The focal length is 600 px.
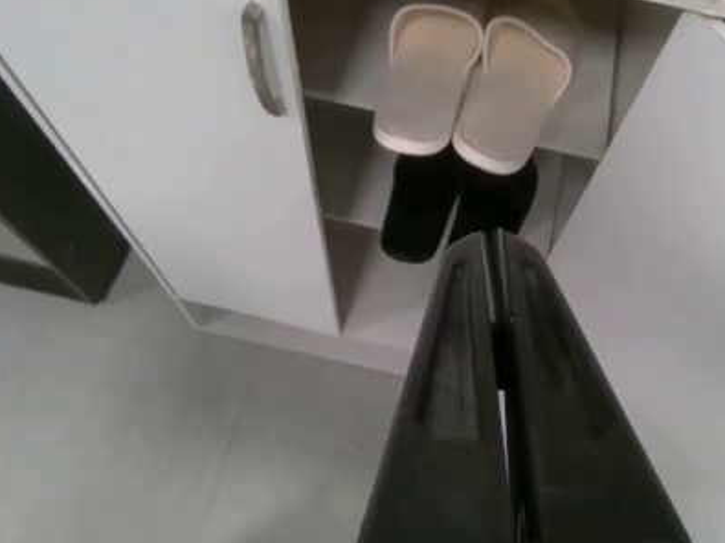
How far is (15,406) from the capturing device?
1.08 metres

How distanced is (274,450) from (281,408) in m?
0.07

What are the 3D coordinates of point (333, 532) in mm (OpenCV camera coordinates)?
(-44, 412, 952)

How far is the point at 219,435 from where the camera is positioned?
103.0 centimetres

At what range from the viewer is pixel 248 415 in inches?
40.87

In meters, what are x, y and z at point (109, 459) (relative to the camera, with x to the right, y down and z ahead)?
(-0.403, 0.305, 1.027)

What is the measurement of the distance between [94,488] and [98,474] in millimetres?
22

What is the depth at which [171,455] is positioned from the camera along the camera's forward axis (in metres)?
1.02

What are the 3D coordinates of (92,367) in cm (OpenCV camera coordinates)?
(-45.5, 16.6, 109.7)

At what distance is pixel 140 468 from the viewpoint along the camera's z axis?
101.6 centimetres

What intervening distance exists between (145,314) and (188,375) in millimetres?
145

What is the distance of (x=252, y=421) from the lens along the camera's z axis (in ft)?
3.40

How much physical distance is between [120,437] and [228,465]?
0.606 feet

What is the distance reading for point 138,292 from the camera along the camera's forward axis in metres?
1.15

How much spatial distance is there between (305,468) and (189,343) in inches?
11.91

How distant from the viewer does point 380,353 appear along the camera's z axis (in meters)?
1.01

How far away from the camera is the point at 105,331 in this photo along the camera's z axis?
44.23 inches

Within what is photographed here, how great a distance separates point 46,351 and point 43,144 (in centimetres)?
38.3
